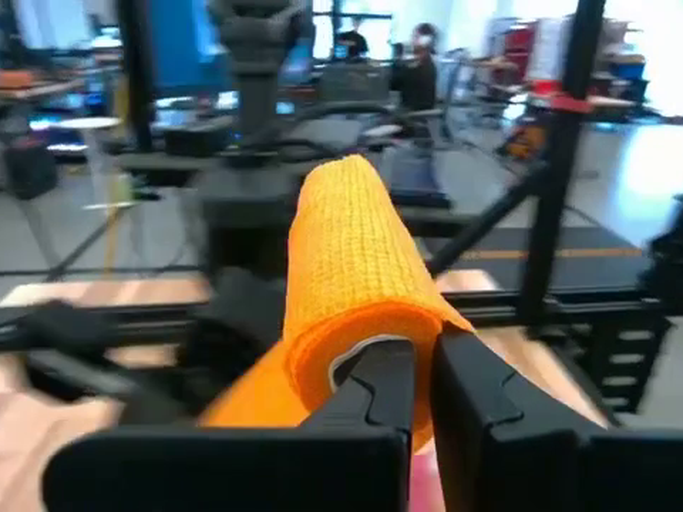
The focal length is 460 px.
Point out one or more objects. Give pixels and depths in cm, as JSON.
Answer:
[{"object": "orange bandage roll", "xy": [346, 270], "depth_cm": 10.4}]

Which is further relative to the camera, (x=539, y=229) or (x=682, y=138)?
(x=682, y=138)

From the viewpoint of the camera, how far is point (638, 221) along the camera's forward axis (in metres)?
3.29

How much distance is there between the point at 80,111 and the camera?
13.835 feet

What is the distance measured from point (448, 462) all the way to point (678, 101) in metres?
5.79

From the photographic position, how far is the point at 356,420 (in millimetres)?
60

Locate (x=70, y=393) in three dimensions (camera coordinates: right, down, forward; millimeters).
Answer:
(-145, 74, 254)

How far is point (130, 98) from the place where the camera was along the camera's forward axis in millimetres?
964

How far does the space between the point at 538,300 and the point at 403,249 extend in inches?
22.97

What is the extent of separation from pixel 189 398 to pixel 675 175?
531.7cm

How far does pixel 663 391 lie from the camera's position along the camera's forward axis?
173.2 cm

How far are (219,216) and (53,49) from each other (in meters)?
4.89

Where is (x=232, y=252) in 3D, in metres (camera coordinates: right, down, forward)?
(-0.066, -0.002, 0.288)

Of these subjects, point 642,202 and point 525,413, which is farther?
point 642,202

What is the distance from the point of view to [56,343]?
23.8 cm

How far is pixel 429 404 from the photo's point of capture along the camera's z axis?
0.286 feet

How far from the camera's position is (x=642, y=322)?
659mm

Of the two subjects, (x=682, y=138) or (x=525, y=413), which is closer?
(x=525, y=413)
